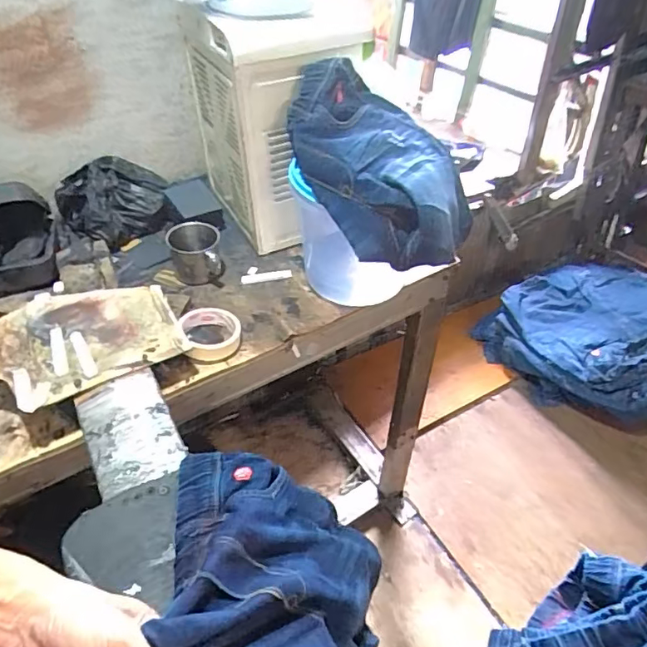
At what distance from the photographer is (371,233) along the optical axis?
65.7cm

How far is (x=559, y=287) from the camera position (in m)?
1.94

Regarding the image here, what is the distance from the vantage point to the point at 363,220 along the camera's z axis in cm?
66.4

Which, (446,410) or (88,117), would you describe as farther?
(446,410)

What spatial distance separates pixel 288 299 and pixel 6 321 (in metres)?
0.41

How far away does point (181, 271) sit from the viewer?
0.90 metres

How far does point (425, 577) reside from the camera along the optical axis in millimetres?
1377

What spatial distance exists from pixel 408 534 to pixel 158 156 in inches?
45.83

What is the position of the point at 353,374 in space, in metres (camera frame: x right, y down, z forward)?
(0.106, 0.178, 1.820)

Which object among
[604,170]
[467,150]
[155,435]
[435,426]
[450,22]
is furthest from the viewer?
[450,22]

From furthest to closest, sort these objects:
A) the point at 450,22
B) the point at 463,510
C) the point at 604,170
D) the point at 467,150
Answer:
the point at 450,22
the point at 604,170
the point at 467,150
the point at 463,510

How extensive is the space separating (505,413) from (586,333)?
38.2 cm

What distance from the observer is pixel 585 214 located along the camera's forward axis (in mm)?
2193

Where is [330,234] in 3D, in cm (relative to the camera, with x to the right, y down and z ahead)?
(1.3, -15.9, 93.0)

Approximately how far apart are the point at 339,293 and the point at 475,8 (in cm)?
206.9

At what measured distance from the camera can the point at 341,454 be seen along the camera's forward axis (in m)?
1.60

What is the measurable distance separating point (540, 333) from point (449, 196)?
1.23 m

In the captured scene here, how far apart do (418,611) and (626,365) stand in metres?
0.93

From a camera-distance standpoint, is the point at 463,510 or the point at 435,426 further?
the point at 435,426

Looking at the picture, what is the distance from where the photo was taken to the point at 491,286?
219.8 centimetres

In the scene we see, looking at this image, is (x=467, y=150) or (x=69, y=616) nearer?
(x=69, y=616)

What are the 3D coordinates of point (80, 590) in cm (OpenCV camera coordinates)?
(-18.0, 19.8, 38.6)

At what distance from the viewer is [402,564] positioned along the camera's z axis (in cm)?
139.6
